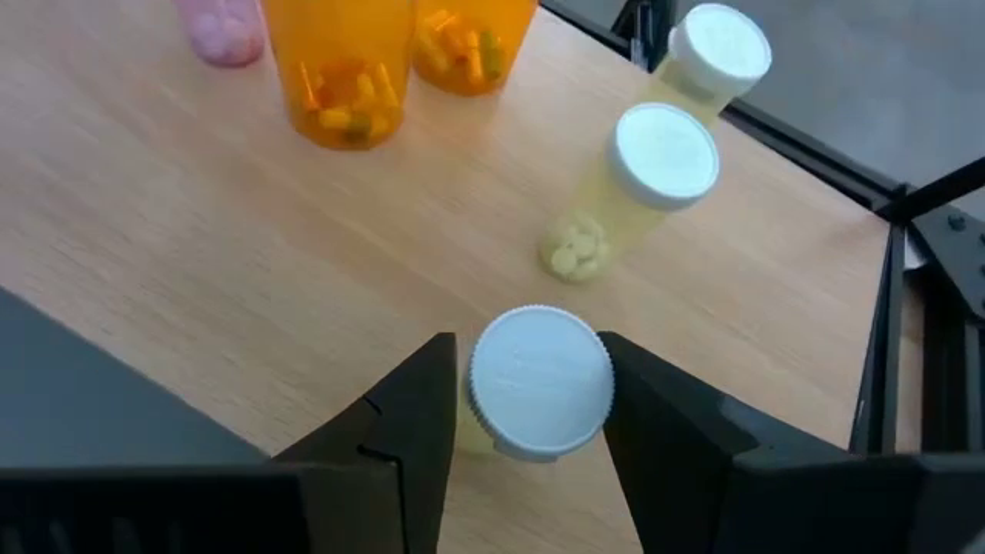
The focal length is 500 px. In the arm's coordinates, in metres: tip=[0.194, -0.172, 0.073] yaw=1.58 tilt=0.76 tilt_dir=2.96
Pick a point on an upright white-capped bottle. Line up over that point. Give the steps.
Upright white-capped bottle: pixel (537, 379)
Going straight down, the gripper lands at: (540, 362)
Error right in the picture ≈ -0.005 m
Error up in the picture ≈ -0.007 m
Picture right, in the arm's axes = (cos(yaw), sin(yaw)) = (cos(1.58), sin(1.58)) = (-0.009, 1.000)
Picture up, in the arm's axes = (-sin(yaw), cos(yaw)) = (-1.000, -0.009)
Move = error right × picture right + error up × picture up = -0.005 × (-0.009, 1.000) + (-0.007) × (-1.000, -0.009) = (0.007, -0.005) m
New position = tip + move = (0.194, -0.172) + (0.007, -0.005) = (0.201, -0.177) m
Distance to move = √(0.007² + (-0.005)²) = 0.009 m
Lined up to begin with (within 0.02 m)? 0.009 < 0.02, so yes
